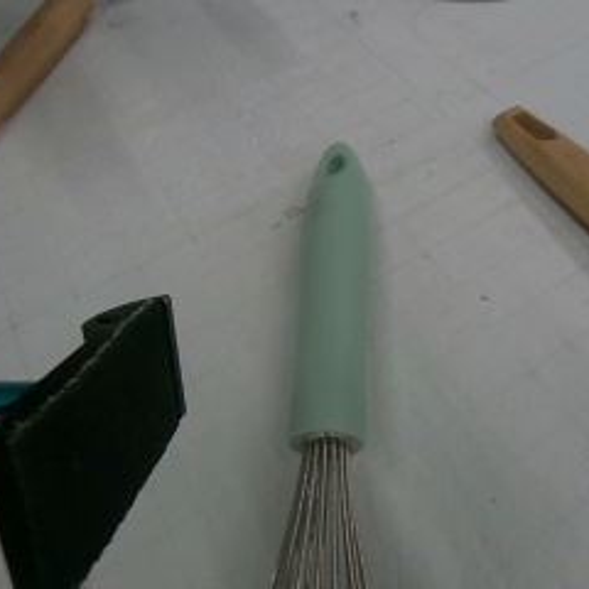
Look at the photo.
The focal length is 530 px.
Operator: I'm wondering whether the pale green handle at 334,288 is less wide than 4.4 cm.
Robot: Yep
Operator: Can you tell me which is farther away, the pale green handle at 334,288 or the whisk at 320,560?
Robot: The pale green handle
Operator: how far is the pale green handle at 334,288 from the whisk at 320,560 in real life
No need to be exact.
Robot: About 8 cm
